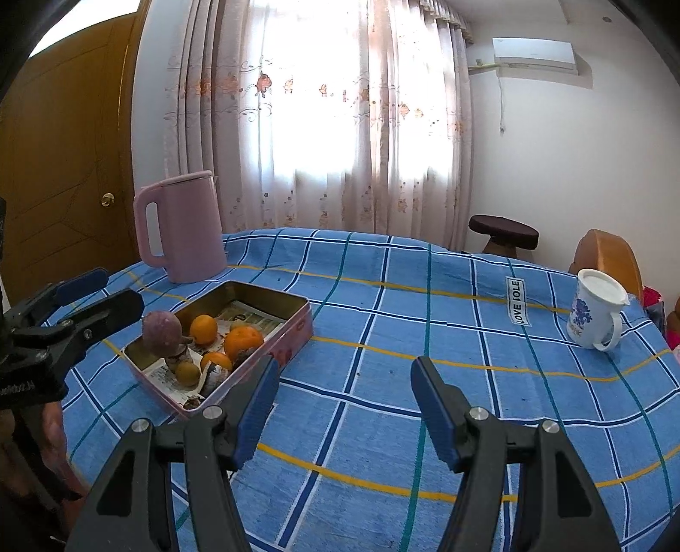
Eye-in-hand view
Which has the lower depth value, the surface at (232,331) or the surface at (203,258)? The surface at (232,331), it seems.
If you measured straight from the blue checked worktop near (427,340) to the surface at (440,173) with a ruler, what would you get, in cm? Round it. About 197 cm, straight-line.
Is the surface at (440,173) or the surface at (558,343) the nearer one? The surface at (558,343) is closer to the camera.
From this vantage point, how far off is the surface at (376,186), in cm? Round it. I'd estimate 151 cm.
